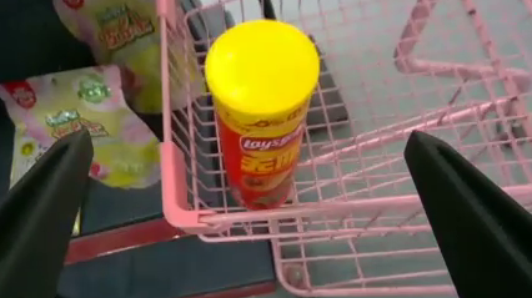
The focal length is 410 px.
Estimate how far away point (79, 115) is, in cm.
47.4
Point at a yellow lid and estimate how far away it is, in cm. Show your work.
Pixel: (262, 57)
Endpoints: (205, 67), (319, 67)
Apparent span = 319 - 205 = 114 px
Real span ≈ 6.7 cm
Depth = focal length · real span / apparent span = 410 · 6.7 / 114 = 24.1 cm
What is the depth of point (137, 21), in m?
0.525
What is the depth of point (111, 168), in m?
0.551
